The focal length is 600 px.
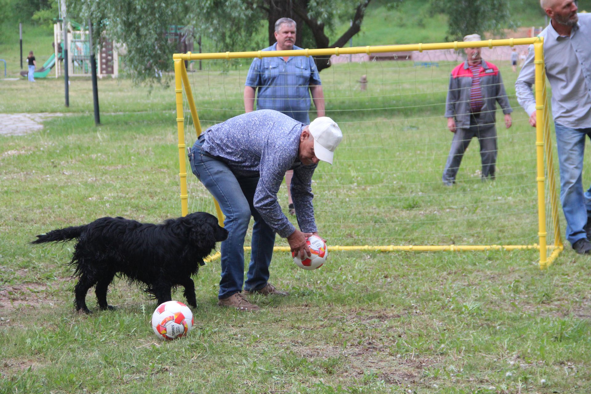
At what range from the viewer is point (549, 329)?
397 centimetres

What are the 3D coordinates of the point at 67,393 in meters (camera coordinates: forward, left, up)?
(3.21, 1.22, -1.06)

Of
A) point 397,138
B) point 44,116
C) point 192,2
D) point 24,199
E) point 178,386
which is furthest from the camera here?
point 44,116

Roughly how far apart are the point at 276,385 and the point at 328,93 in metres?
12.2

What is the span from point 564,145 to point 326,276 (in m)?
2.51

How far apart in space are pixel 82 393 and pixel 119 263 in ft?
3.84

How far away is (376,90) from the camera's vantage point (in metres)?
19.4

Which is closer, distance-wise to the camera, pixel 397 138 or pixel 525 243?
pixel 525 243

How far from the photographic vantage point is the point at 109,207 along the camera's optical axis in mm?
7297

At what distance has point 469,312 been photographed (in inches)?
172

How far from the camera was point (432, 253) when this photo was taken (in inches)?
231

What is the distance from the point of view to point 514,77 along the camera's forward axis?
23.3 meters

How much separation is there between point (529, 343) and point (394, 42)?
147 ft

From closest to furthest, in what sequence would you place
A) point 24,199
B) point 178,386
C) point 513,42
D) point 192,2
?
point 178,386
point 513,42
point 24,199
point 192,2

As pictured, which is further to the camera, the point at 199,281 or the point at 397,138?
the point at 397,138

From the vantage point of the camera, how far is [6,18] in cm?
4741

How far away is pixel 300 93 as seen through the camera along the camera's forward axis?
6.37 m

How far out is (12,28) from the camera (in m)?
50.6

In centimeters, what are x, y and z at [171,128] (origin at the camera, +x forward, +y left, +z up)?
(1397, 289, 159)

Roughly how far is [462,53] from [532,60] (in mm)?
14955

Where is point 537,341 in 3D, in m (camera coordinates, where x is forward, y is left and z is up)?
(3.82, -1.55, -0.92)

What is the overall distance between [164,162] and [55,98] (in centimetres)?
1385

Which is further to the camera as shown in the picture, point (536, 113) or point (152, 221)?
point (152, 221)
